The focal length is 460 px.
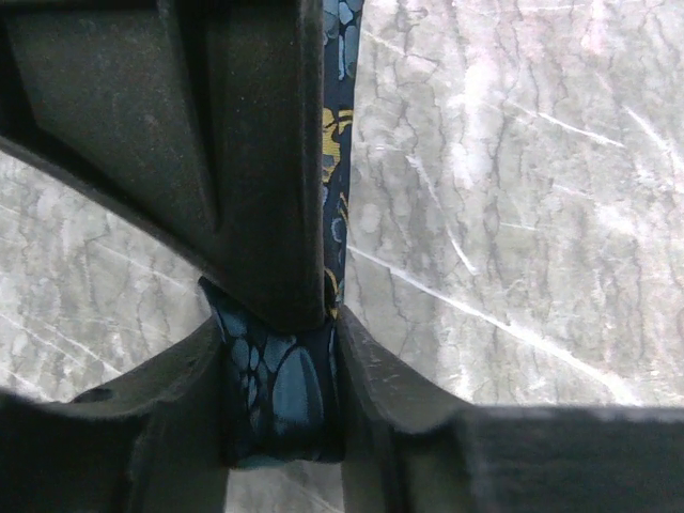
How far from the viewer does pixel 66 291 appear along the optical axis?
0.151m

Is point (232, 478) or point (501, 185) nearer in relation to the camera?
point (232, 478)

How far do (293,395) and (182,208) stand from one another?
0.056 meters

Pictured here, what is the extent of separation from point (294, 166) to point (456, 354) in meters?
0.095

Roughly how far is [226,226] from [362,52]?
0.107 meters

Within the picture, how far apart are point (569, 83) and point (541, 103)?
0.013 metres

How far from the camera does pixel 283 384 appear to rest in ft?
0.389

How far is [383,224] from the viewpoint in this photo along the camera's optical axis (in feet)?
0.527

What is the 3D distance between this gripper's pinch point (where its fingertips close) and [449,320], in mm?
53

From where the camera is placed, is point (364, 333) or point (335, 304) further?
point (335, 304)

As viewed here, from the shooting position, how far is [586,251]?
0.163 metres

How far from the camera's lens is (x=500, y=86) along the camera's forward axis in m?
0.172

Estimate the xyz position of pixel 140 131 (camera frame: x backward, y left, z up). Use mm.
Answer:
(-84, 38, 23)

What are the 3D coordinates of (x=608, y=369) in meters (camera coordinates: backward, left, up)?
(-0.156, -0.087, -0.037)

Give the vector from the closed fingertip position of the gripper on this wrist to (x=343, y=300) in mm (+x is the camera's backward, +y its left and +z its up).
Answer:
(-7, -17, 4)

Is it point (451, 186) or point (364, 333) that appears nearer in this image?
point (364, 333)

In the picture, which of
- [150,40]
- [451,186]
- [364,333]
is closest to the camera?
[150,40]

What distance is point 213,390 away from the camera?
9.9 cm

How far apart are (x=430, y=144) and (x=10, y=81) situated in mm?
127

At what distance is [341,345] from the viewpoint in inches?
4.63

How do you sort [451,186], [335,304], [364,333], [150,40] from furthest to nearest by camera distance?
1. [451,186]
2. [335,304]
3. [364,333]
4. [150,40]

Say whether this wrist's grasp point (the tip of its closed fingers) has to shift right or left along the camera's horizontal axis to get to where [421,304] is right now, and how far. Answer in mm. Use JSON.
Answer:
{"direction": "right", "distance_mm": 43}

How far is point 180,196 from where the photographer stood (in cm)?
9.2

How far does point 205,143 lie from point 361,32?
4.43 inches

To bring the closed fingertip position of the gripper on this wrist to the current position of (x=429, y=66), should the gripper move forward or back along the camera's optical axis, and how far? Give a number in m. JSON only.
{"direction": "forward", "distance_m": 0.024}

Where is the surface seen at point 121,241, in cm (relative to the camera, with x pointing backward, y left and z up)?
(-15.5, 7.7, 0.5)

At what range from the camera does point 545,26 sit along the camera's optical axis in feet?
0.580
